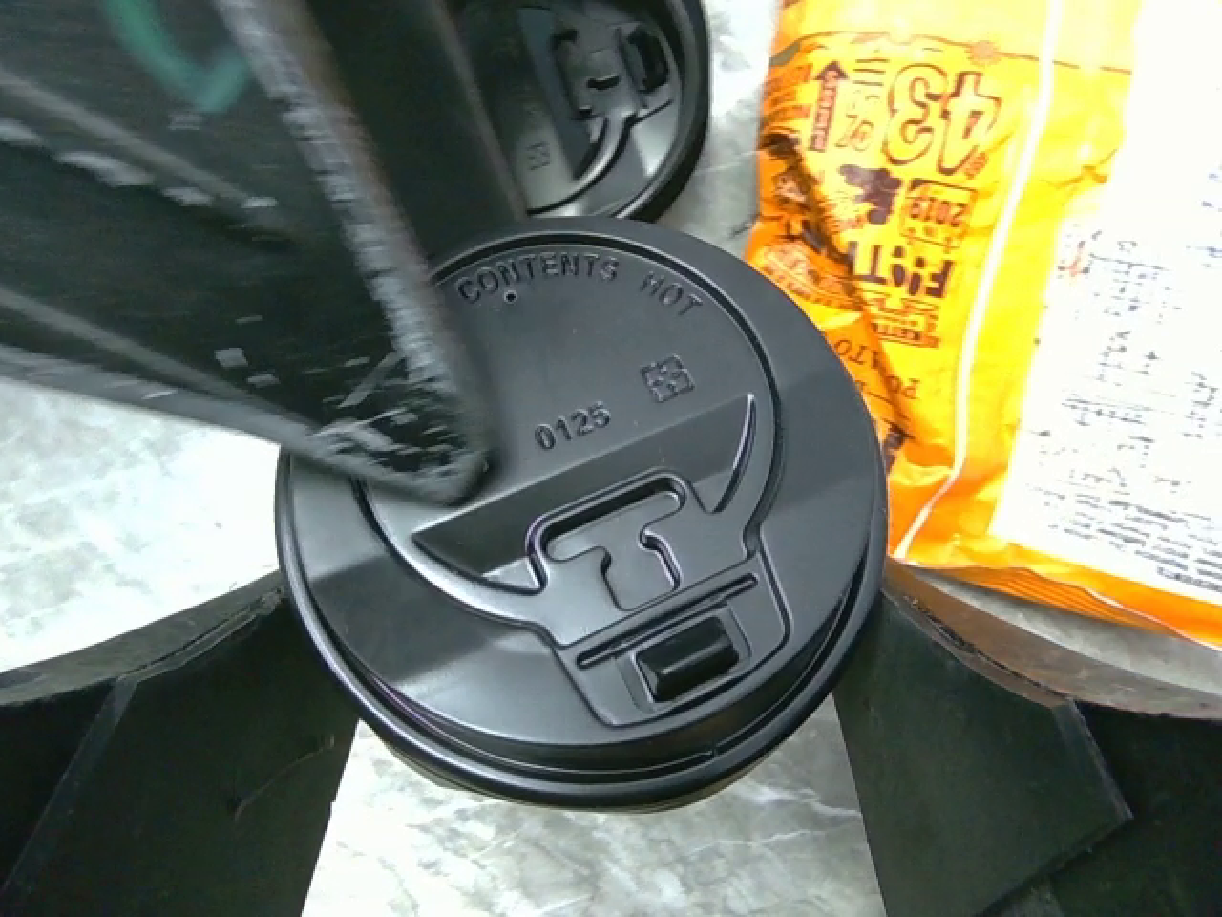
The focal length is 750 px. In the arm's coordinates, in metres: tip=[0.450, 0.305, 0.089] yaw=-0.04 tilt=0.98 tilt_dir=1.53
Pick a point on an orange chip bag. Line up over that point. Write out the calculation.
Orange chip bag: pixel (990, 180)
Going straight down, the gripper lands at: (598, 547)
Offset right in the image ≈ 0.094 m
Offset up in the image ≈ 0.090 m
Image right, in the arm's axes = (cos(yaw), sin(yaw)) = (cos(-0.04), sin(-0.04)) = (0.999, -0.040)
Image up, in the arm's axes = (-sin(yaw), cos(yaw)) = (0.040, 0.999)
Move = offset right * image right + offset up * image up = 0.094 * (0.999, -0.040) + 0.090 * (0.040, 0.999) = (0.098, 0.086) m
Target = tip + move = (0.450, 0.305) + (0.098, 0.086) = (0.548, 0.391) m
Distance to move = sqrt(0.098^2 + 0.086^2) = 0.130 m
Already lined up (within 0.02 m)? 0.130 >= 0.02, so no
